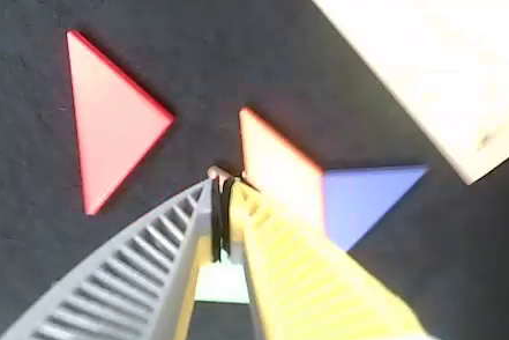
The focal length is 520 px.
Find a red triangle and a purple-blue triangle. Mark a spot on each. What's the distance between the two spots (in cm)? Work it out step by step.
Red triangle: pixel (113, 122), depth ≈ 26.2 cm
Purple-blue triangle: pixel (366, 197), depth ≈ 24.6 cm
Offset in the image plane ≈ 12.7 cm
Depth offset = 26.2 − 24.6 = 1.6 cm
Distance = √(offset in the image plane² + depth offset²) = √(12.7² + 1.6²) = 12.8 cm
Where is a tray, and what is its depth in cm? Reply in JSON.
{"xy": [476, 6], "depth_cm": 22.9}
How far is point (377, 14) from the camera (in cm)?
23.6
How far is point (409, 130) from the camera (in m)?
0.244
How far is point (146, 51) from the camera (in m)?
0.256
